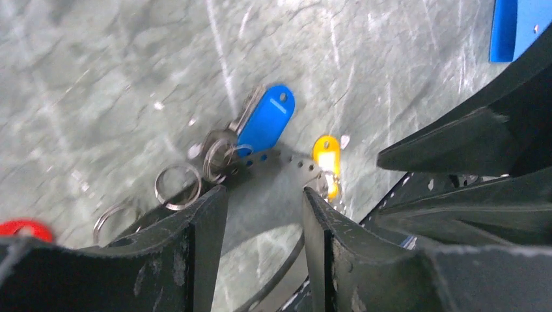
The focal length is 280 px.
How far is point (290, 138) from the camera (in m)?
0.177
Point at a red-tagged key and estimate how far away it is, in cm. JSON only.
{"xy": [14, 225], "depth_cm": 11.6}
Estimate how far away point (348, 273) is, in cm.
5.8
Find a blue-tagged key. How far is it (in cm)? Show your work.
Pixel: (261, 131)
Endpoints: (246, 155), (285, 86)
Apparent span = √((285 - 246)² + (155 - 86)²) = 79 px
Actual span ≈ 4.6 cm
Depth = focal length × actual span / apparent span = 280 × 4.6 / 79 = 16.3 cm
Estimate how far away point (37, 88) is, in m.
0.110
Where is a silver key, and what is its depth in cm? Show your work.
Pixel: (236, 125)
Endpoints: (233, 131), (263, 85)
Apparent span = √((263 - 233)² + (131 - 85)²) = 55 px
Actual span ≈ 3.1 cm
Depth = focal length × actual span / apparent span = 280 × 3.1 / 55 = 15.8 cm
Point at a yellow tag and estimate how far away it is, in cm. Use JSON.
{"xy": [327, 149], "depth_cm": 19.4}
